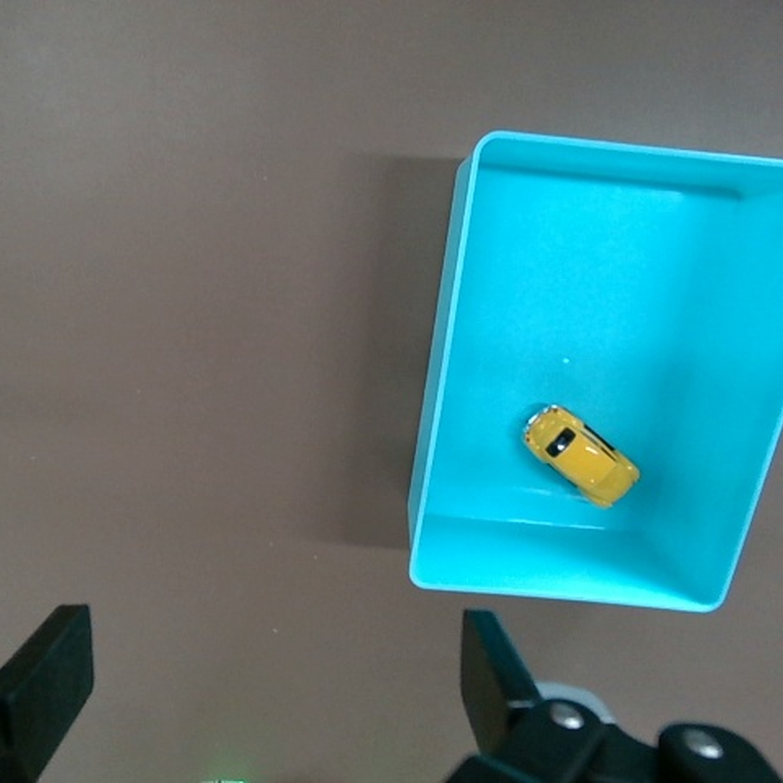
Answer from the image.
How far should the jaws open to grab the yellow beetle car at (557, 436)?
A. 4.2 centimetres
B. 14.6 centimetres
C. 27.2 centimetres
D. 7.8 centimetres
A
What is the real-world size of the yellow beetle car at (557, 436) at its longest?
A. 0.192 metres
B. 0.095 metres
B
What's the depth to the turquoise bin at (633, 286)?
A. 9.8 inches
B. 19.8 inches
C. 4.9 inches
B
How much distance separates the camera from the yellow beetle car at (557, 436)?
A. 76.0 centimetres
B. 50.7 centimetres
B
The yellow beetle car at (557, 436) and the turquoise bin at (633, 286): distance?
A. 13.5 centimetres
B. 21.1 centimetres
A
